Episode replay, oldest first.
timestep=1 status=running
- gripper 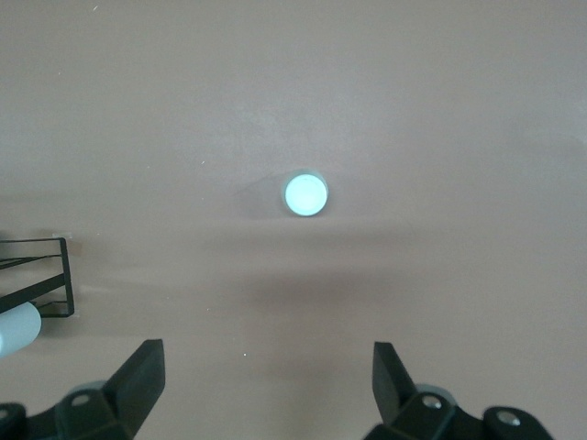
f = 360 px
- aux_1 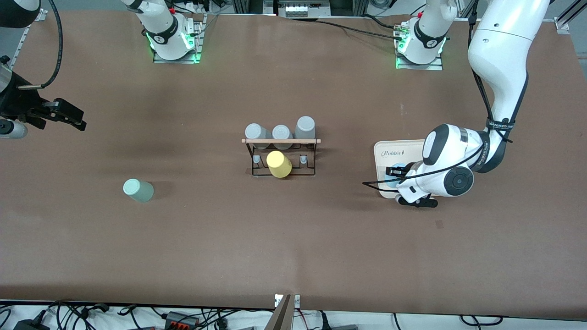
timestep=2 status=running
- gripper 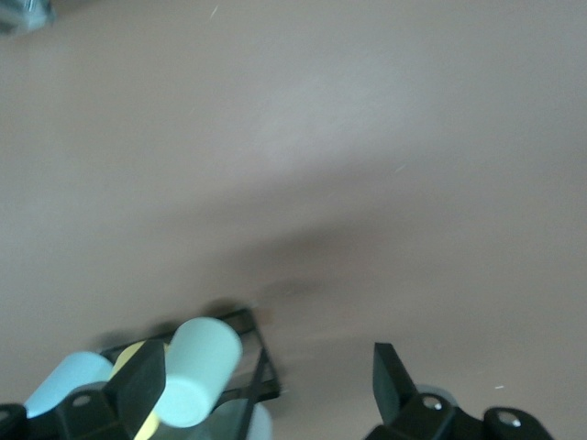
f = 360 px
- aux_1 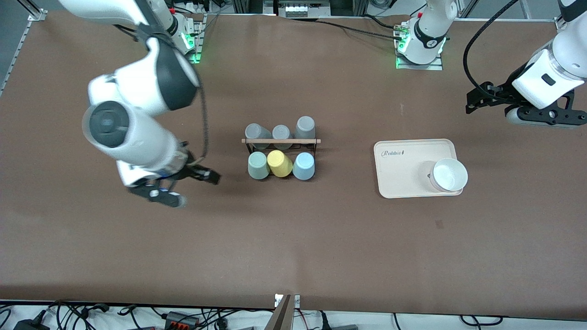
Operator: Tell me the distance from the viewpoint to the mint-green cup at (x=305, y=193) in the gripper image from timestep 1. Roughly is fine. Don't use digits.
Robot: Forty-nine centimetres.
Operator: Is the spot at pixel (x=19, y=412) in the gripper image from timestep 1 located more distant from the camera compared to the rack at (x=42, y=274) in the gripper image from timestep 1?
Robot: No.
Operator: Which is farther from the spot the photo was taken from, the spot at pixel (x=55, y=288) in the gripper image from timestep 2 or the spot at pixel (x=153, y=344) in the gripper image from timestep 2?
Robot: The spot at pixel (x=55, y=288) in the gripper image from timestep 2.
